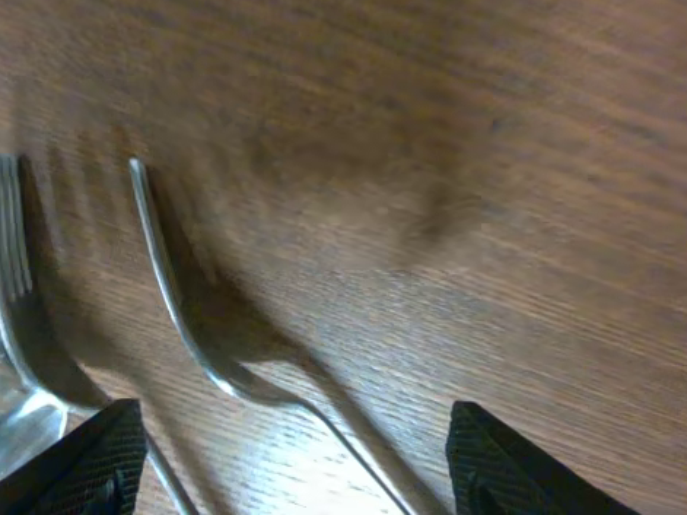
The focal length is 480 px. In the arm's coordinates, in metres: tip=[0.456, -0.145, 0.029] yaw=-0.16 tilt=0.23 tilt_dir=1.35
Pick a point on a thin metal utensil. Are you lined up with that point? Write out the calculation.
Thin metal utensil: at (228, 375)
Where the gripper would land: (288, 352)
Error right in the image ~ -0.016 m
Error up in the image ~ -0.007 m
Image right, in the arm's axes = (cos(yaw), sin(yaw)) = (cos(-0.16), sin(-0.16)) = (0.987, -0.159)
Image up, in the arm's axes = (-sin(yaw), cos(yaw)) = (0.159, 0.987)
Move = error right * image right + error up * image up = -0.016 * (0.987, -0.159) + (-0.007) * (0.159, 0.987) = (-0.017, -0.004) m
New position = tip + move = (0.456, -0.145) + (-0.017, -0.004) = (0.439, -0.149) m
Distance to move = sqrt((-0.017)**2 + (-0.004)**2) = 0.017 m
Lined up (within 0.02 m)? 0.017 < 0.02, so yes
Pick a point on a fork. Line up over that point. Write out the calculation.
Fork: at (29, 345)
Where the gripper would land: (288, 352)
Error right in the image ~ -0.071 m
Error up in the image ~ 0.002 m
Image right, in the arm's axes = (cos(yaw), sin(yaw)) = (cos(-0.16), sin(-0.16)) = (0.987, -0.159)
Image up, in the arm's axes = (-sin(yaw), cos(yaw)) = (0.159, 0.987)
Move = error right * image right + error up * image up = -0.071 * (0.987, -0.159) + 0.002 * (0.159, 0.987) = (-0.070, 0.013) m
New position = tip + move = (0.456, -0.145) + (-0.070, 0.013) = (0.386, -0.132) m
Distance to move = sqrt((-0.070)**2 + 0.013**2) = 0.071 m
Lined up to begin with (within 0.02 m)? 0.071 >= 0.02, so no
